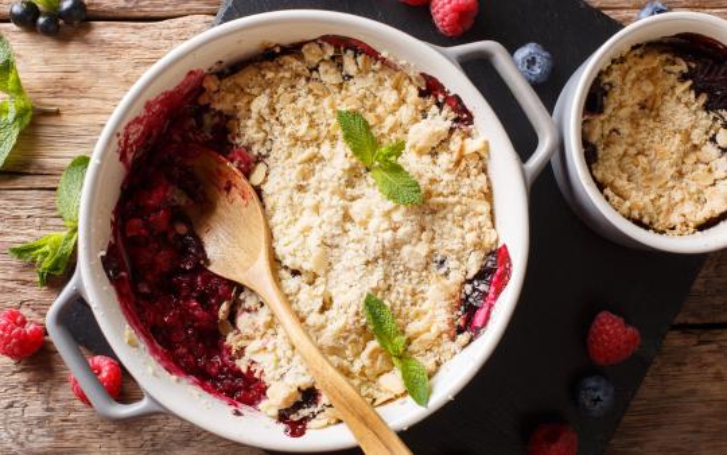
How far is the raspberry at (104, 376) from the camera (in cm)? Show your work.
Endpoints: (68, 380), (123, 380)
Real size ≈ 2.4 cm
Size in pixels = 123 - 68 = 55 px
Focal length ≈ 1010 px
Distance = focal length · real size / size in pixels = 1010 · 2.4 / 55 = 44.1 cm
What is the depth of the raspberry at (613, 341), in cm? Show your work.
Endpoints: (586, 339), (641, 339)
Real size ≈ 2.4 cm
Size in pixels = 641 - 586 = 55 px
Distance = focal length · real size / size in pixels = 1010 · 2.4 / 55 = 44.1 cm
